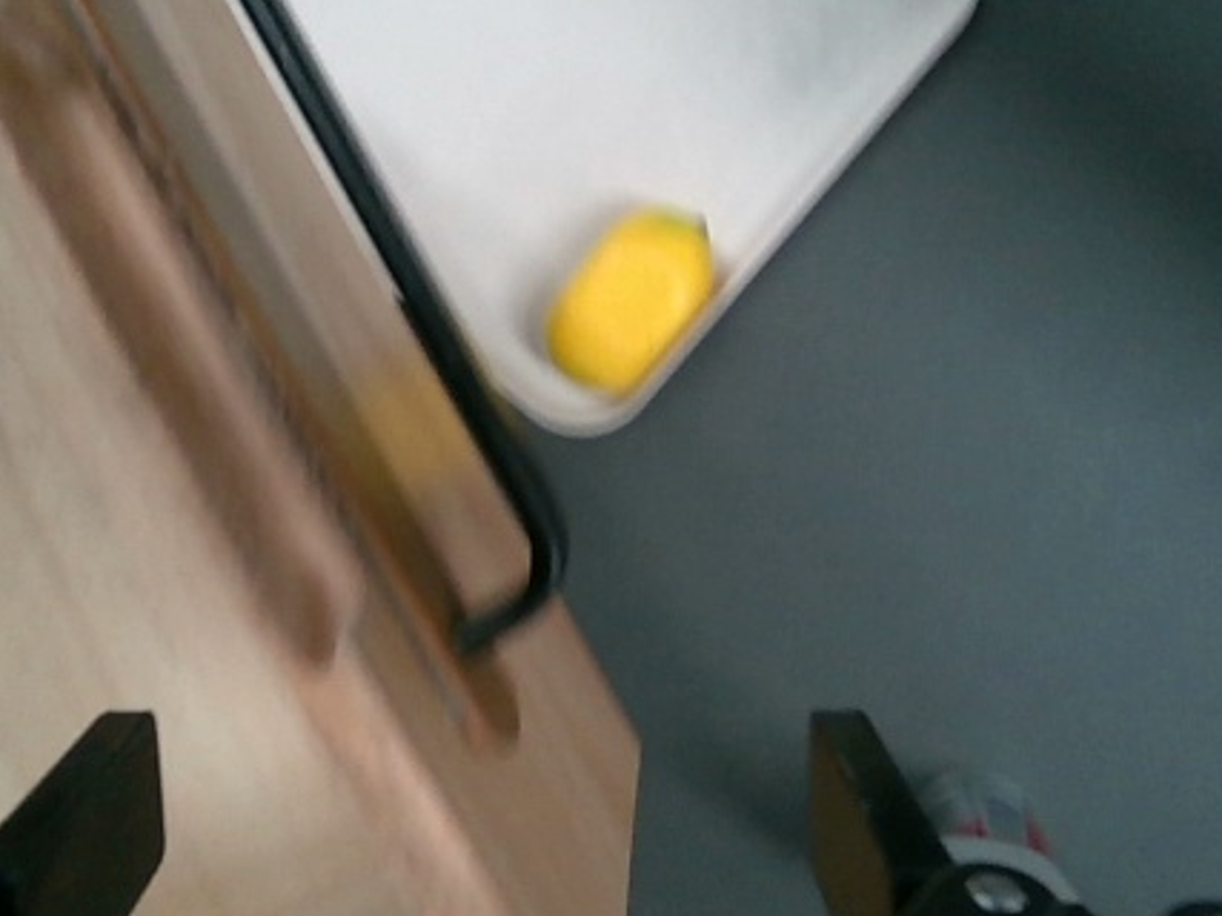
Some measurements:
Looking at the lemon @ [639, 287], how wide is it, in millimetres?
48 mm.
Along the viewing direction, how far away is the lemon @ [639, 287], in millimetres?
427 mm.
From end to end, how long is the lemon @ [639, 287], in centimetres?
7.9 cm.
